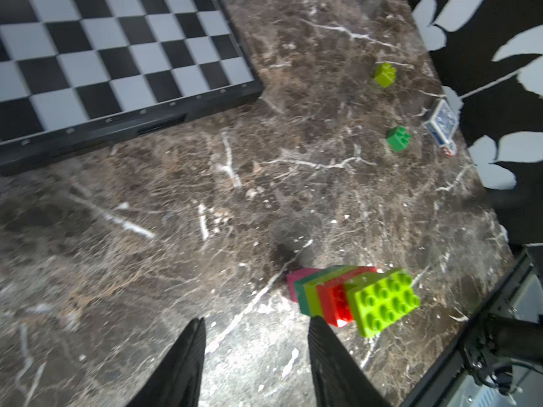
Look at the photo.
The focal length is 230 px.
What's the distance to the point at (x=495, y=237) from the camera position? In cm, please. 58.3 cm.
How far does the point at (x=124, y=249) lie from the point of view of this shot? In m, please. 0.213 m.
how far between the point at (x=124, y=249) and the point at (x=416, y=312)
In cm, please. 44.1 cm.
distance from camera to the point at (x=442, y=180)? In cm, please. 52.2 cm.
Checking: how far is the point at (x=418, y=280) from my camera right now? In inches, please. 16.5 in.
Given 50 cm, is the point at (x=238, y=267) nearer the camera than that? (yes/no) Yes.
